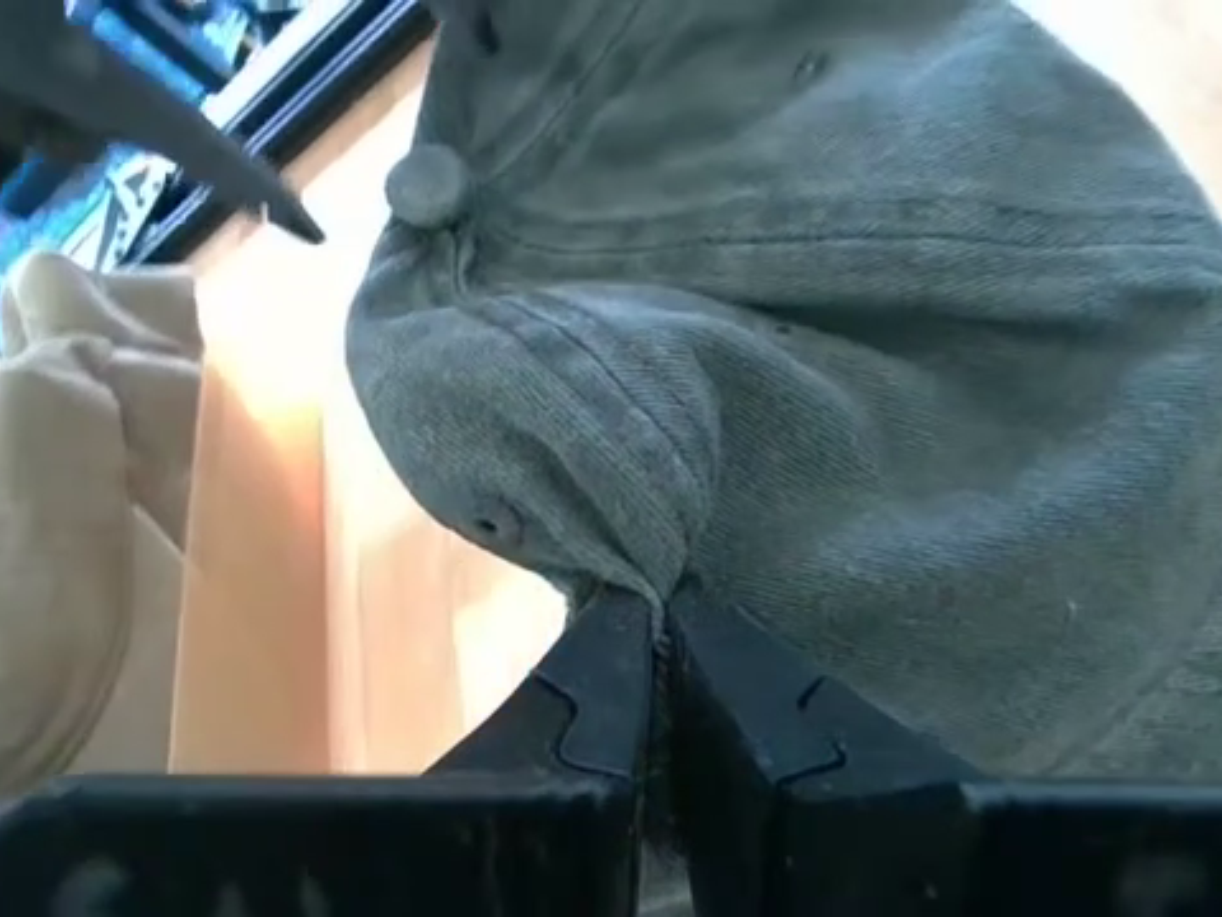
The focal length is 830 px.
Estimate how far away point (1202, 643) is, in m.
0.125
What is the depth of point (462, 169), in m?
0.132
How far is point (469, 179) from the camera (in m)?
0.133
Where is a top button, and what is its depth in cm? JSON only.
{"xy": [428, 182], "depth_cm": 13.1}
